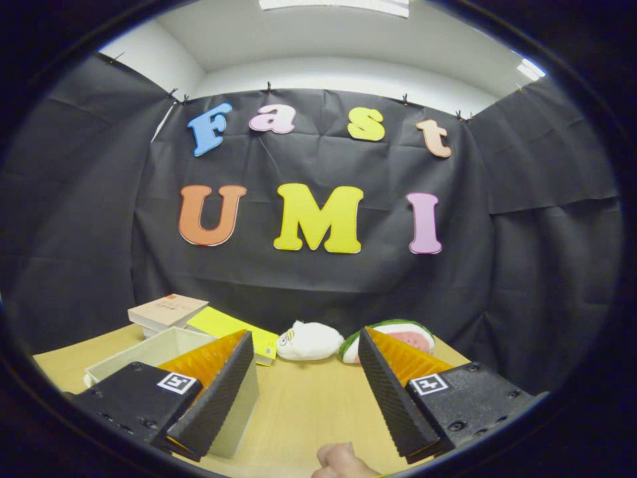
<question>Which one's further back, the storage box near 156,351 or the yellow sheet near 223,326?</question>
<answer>It would be the yellow sheet.</answer>
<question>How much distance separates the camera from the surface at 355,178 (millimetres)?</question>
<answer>Looks like 917 mm.</answer>
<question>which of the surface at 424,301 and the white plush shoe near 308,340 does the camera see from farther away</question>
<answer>Farther: the surface at 424,301</answer>
